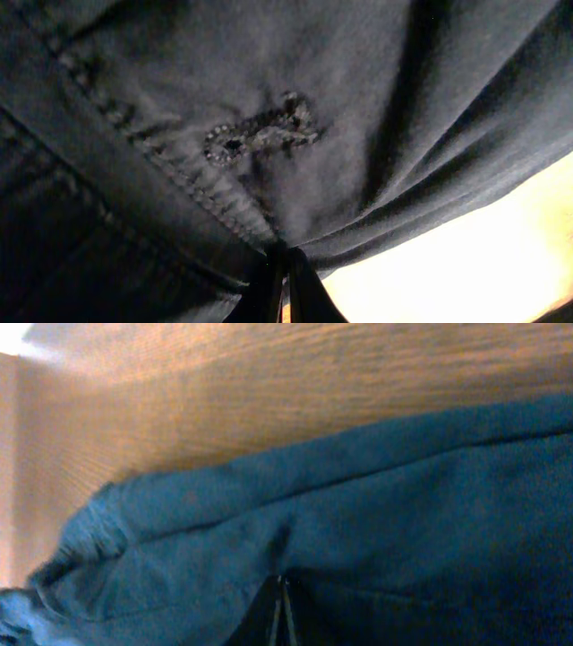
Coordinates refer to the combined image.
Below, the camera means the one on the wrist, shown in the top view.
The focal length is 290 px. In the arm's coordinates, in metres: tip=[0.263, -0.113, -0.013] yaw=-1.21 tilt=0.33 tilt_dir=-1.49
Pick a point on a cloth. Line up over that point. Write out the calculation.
Cloth: pixel (295, 117)
Going straight down, the gripper lands at: (277, 247)
Error right in the image: about 0.006 m
Error up in the image: about 0.047 m
Image right, in the arm's axes = (cos(yaw), sin(yaw)) = (cos(-1.21), sin(-1.21)) = (0.353, -0.936)
Image up, in the arm's axes = (-sin(yaw), cos(yaw)) = (0.936, 0.353)
Move = error right * image right + error up * image up = 0.006 * (0.353, -0.936) + 0.047 * (0.936, 0.353) = (0.046, 0.011) m
Goal = tip + move = (0.263, -0.113) + (0.046, 0.011) = (0.309, -0.102) m
Length of the move = sqrt(0.046^2 + 0.011^2) = 0.047 m
Lined up to begin with (within 0.02 m)? 0.047 >= 0.02, so no
